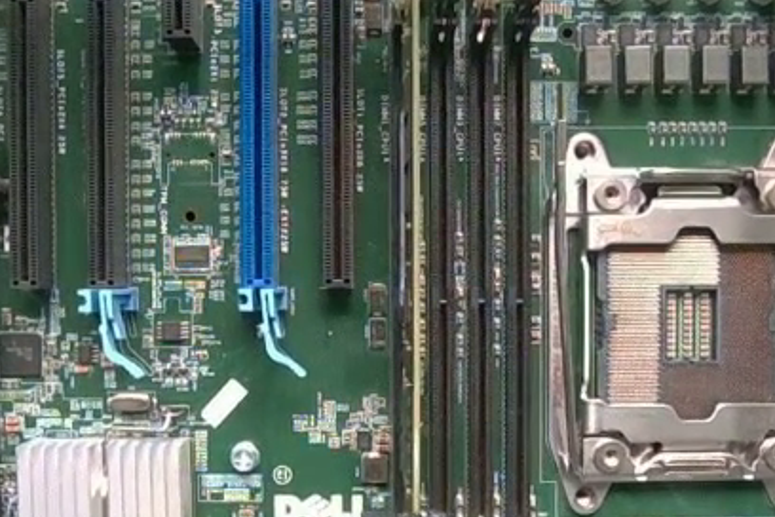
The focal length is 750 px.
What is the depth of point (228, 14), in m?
0.203
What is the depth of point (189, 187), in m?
0.203
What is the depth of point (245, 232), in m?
0.195
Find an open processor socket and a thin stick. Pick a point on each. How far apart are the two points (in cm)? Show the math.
Open processor socket: pixel (694, 329), depth ≈ 20.3 cm
Thin stick: pixel (416, 263), depth ≈ 19.8 cm
Offset in the image plane ≈ 7.8 cm
Depth offset = 20.3 − 19.8 = 0.5 cm
Distance = √(offset in the image plane² + depth offset²) = √(7.8² + 0.5²) = 7.8 cm
